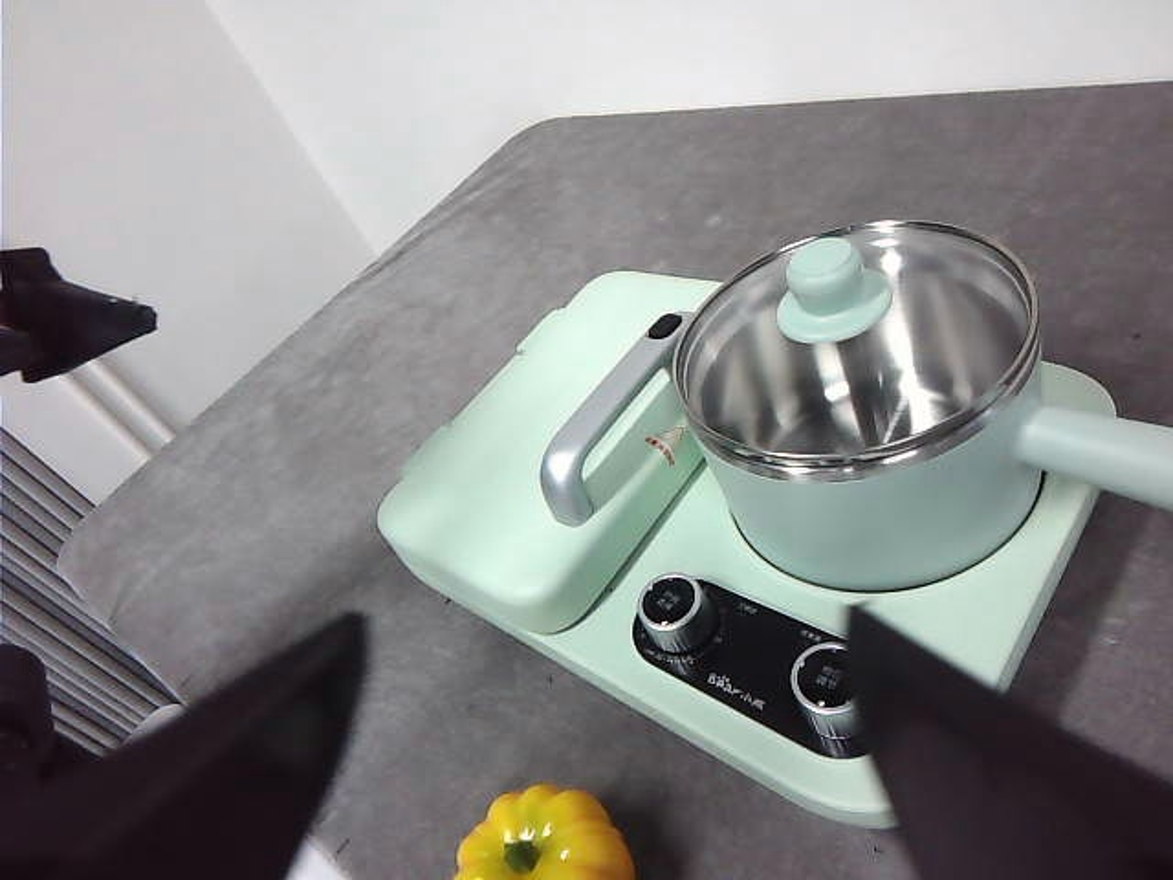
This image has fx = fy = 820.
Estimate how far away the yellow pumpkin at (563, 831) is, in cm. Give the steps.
True size: about 6.9 cm
Edges: (471, 831), (618, 831)
Apparent size = 618 - 471 = 147 px
Depth = focal length * true size / apparent size = 820 * 6.9 / 147 = 38.5 cm
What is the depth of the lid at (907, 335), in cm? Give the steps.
True size: about 15.3 cm
Edges: (684, 398), (1034, 301)
Apparent size = sqrt((1034 - 684)^2 + (398 - 301)^2) = 363 px
Depth = focal length * true size / apparent size = 820 * 15.3 / 363 = 34.6 cm
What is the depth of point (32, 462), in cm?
135.9
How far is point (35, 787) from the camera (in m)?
0.38
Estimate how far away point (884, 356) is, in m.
0.36
